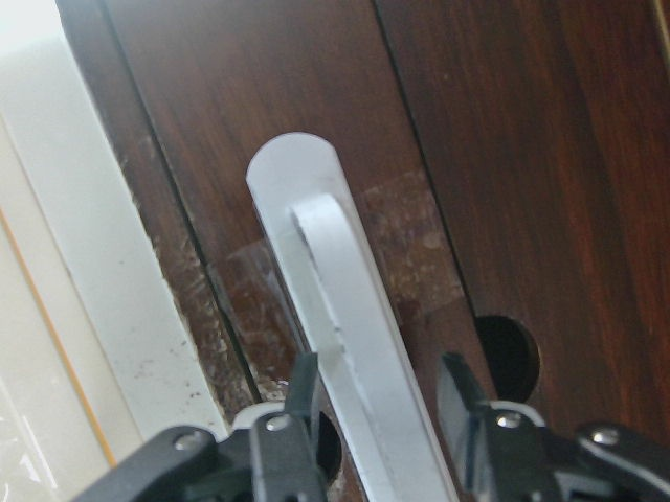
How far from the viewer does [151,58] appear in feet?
0.487

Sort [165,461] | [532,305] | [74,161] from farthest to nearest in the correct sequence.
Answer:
1. [532,305]
2. [74,161]
3. [165,461]

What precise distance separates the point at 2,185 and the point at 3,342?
0.162 ft

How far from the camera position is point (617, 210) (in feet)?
0.577

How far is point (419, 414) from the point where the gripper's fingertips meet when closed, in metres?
0.027

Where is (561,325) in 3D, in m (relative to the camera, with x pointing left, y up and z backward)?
(-0.079, -0.028, -0.177)

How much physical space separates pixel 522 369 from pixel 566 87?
0.330 feet

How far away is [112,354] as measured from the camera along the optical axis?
0.523ft

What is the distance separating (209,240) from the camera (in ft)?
0.509

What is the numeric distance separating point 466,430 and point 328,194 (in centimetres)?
7.8

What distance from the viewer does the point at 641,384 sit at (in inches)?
7.26

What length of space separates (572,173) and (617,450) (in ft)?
0.344

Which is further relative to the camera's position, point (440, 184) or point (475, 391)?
point (440, 184)

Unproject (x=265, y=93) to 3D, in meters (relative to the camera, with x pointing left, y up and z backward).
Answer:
(0.025, 0.049, -0.154)

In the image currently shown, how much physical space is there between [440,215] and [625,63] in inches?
3.36

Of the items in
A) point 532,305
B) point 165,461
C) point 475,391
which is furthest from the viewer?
point 532,305

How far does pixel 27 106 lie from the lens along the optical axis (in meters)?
0.149

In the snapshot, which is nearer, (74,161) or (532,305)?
(74,161)

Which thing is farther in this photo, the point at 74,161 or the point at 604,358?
the point at 604,358

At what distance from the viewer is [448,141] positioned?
0.165 m

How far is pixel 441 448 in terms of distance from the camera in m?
0.171

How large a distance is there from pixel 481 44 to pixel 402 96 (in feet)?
0.106

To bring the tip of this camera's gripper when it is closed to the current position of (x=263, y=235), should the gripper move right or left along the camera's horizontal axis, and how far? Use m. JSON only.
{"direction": "left", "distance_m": 0.037}

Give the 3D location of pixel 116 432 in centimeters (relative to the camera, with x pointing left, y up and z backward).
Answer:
(7.5, -6.1, -16.2)

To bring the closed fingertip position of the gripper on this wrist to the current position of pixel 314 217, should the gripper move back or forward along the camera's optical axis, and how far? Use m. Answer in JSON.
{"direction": "back", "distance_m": 0.030}

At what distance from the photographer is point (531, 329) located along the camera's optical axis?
176 mm

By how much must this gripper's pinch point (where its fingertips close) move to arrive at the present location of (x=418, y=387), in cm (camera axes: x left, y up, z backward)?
(-1.4, -0.9, -0.8)
